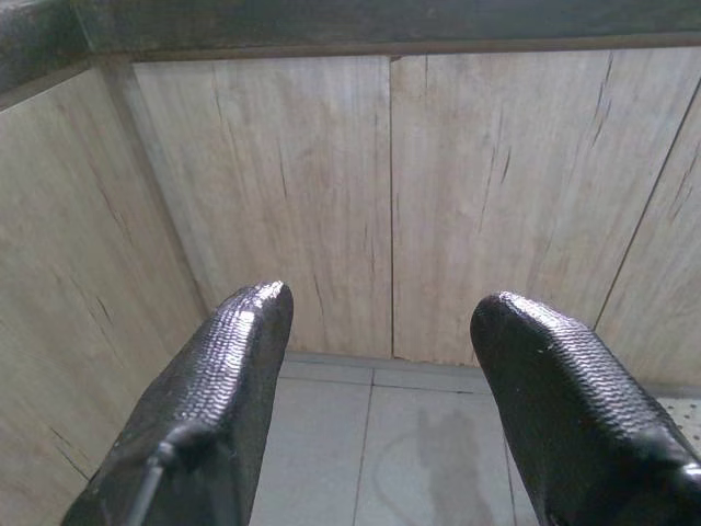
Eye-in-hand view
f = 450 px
closest to cam between the spot at 549,344 and the spot at 277,106?
A. the spot at 549,344
B. the spot at 277,106
A
Which is nearer to us in this shot, the spot at 297,75 or the spot at 514,262?
A. the spot at 297,75
B. the spot at 514,262
A
Hey, which is nearer the camera, the spot at 207,135 or the spot at 43,143?
A. the spot at 43,143
B. the spot at 207,135
A
Camera distance of the spot at 29,421?
A. 137 millimetres
B. 262 millimetres
C. 498 millimetres
C
